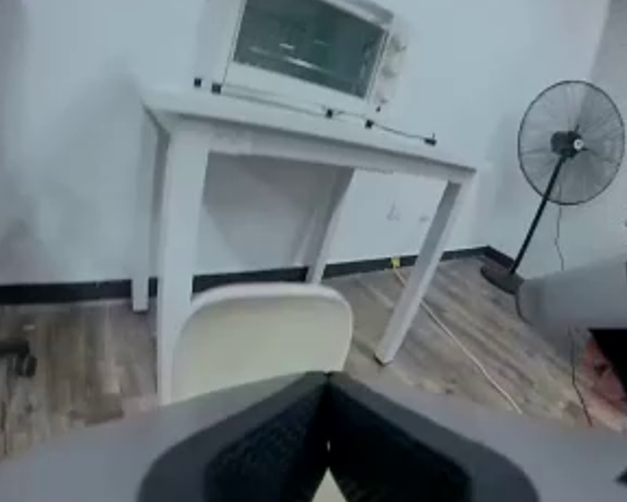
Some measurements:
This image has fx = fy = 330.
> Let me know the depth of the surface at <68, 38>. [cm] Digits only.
63.3
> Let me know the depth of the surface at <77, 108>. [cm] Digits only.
74.0
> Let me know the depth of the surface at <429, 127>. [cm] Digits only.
149.4
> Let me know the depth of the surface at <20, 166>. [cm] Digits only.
72.4
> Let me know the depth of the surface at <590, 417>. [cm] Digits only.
107.6
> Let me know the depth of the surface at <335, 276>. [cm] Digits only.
165.8
